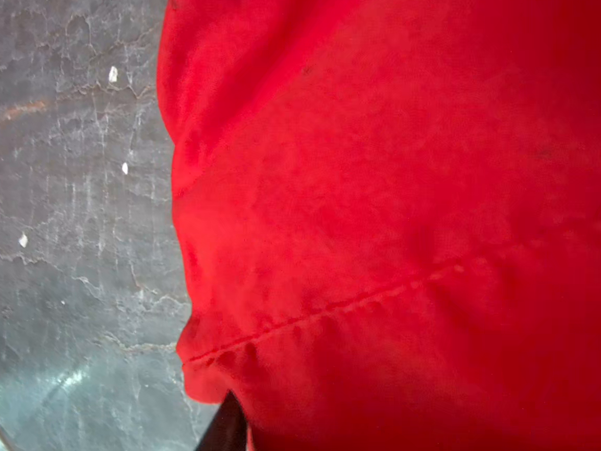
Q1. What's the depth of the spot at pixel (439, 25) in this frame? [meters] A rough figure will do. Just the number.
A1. 0.07

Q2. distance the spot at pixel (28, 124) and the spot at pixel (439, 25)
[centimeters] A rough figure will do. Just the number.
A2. 23

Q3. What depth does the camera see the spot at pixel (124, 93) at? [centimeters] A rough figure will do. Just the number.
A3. 16

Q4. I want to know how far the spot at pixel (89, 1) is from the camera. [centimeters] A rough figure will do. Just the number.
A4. 17

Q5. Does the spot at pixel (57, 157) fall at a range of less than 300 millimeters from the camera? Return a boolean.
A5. true

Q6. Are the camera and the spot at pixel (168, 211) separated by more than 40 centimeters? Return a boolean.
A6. false

